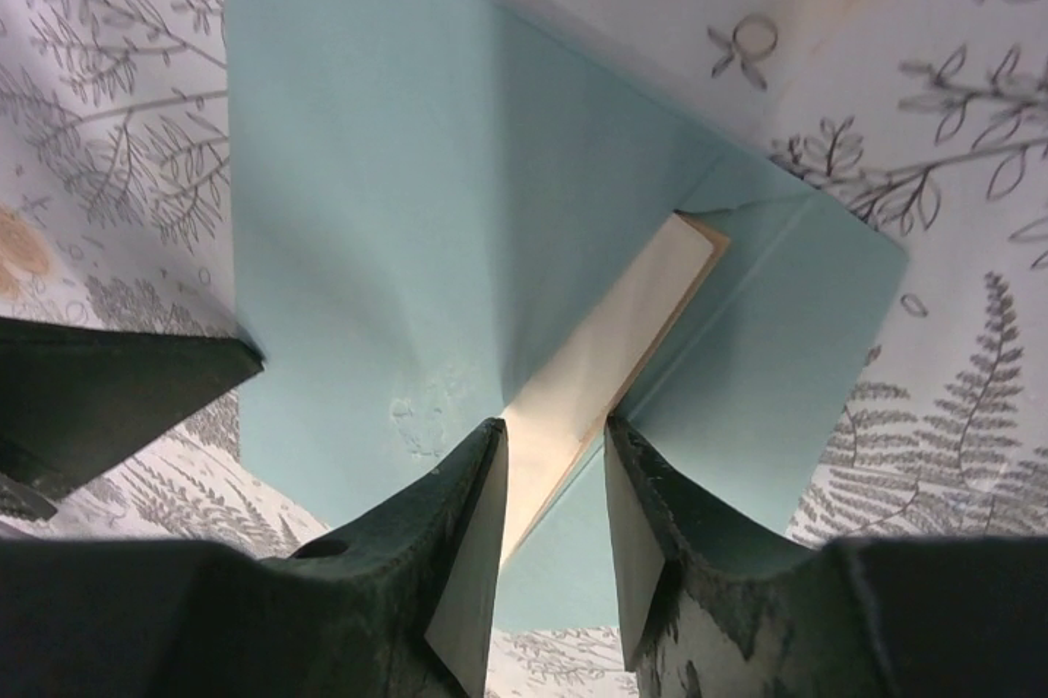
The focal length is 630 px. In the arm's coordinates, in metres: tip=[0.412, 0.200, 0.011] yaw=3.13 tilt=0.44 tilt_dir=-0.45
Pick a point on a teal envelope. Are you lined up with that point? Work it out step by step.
Teal envelope: at (464, 171)
Spot straight below the gripper: (566, 413)
Gap right in the image ~ -0.021 m
Gap up in the image ~ 0.059 m
Image right, in the arm's axes = (cos(yaw), sin(yaw)) = (cos(3.13), sin(3.13)) = (-1.000, 0.012)
Image up, in the arm's axes = (-sin(yaw), cos(yaw)) = (-0.012, -1.000)
Move = gap right * image right + gap up * image up = -0.021 * (-1.000, 0.012) + 0.059 * (-0.012, -1.000) = (0.020, -0.059) m
Goal = tip + move = (0.412, 0.200) + (0.020, -0.059) = (0.432, 0.141) m
Distance to move = sqrt(0.020**2 + (-0.059)**2) = 0.062 m
Lined up (within 0.02 m)? 0.062 >= 0.02, so no
